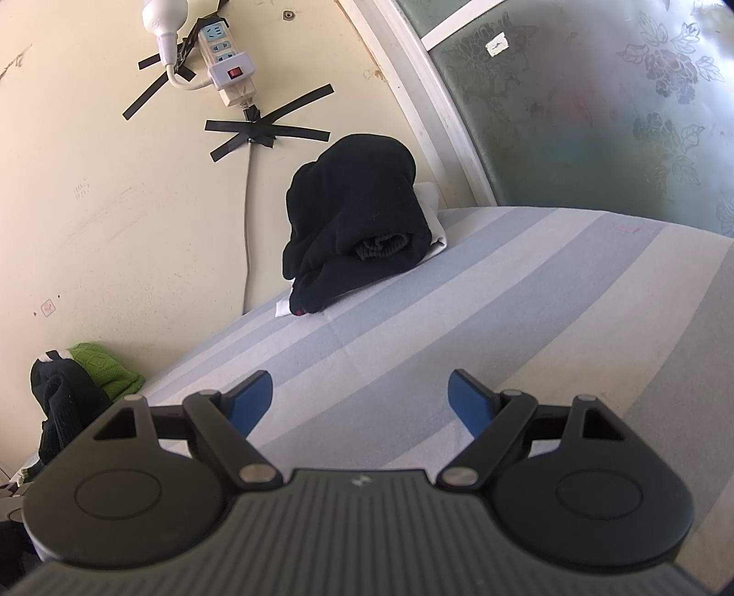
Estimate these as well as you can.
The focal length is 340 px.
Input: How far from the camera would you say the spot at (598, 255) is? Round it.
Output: 20 cm.
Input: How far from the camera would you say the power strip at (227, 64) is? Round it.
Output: 36 cm.
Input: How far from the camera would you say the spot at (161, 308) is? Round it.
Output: 44 cm.
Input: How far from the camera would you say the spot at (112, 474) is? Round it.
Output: 5 cm.
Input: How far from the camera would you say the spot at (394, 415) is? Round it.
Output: 18 cm.
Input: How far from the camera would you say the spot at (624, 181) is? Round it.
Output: 24 cm.
